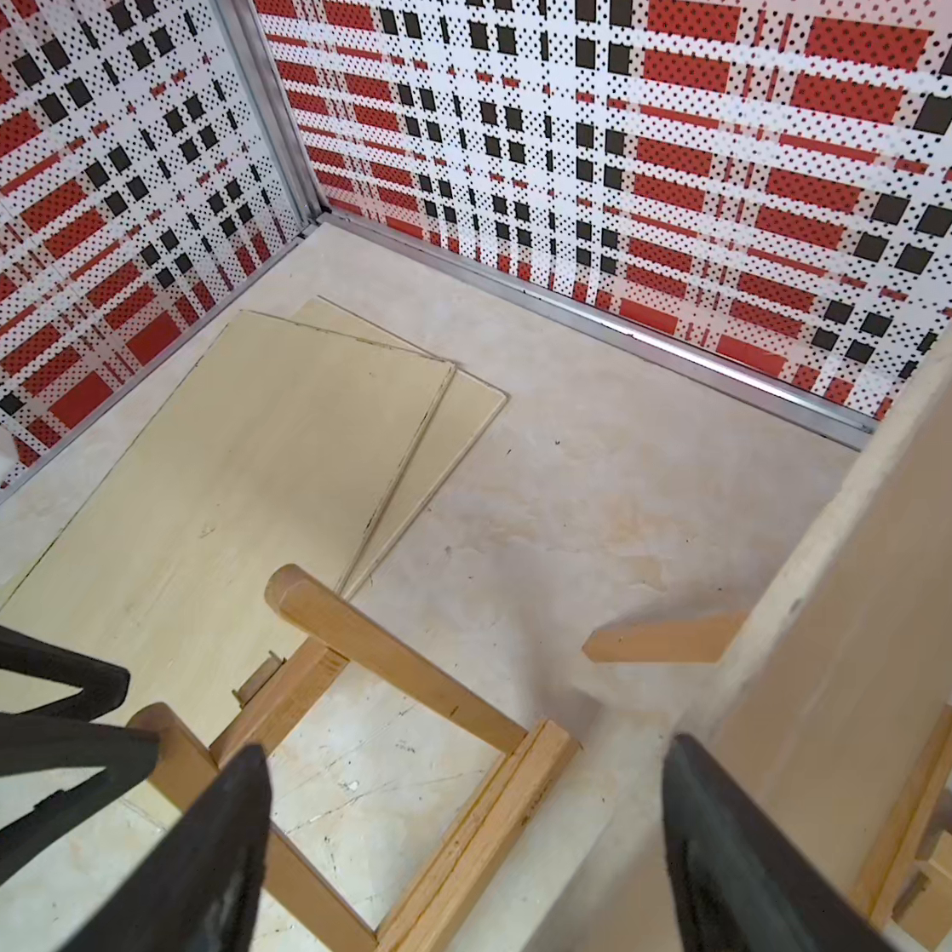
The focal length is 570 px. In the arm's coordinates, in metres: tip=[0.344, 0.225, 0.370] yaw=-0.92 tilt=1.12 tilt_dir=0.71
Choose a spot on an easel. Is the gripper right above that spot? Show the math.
Easel: at (504, 800)
Spot straight below the gripper: (521, 889)
Gap right in the image ≈ -0.006 m
Gap up in the image ≈ 0.041 m
Image right, in the arm's axes = (cos(yaw), sin(yaw)) = (cos(-0.92), sin(-0.92)) = (0.606, -0.796)
Image up, in the arm's axes = (-sin(yaw), cos(yaw)) = (0.796, 0.606)
Move = gap right × image right + gap up × image up = -0.006 × (0.606, -0.796) + 0.041 × (0.796, 0.606) = (0.029, 0.030) m
Goal = tip + move = (0.344, 0.225) + (0.029, 0.030) = (0.373, 0.255) m
Distance to move = √(0.029² + 0.030²) = 0.042 m
Lined up (within 0.02 m)? 0.042 ≥ 0.02, so no
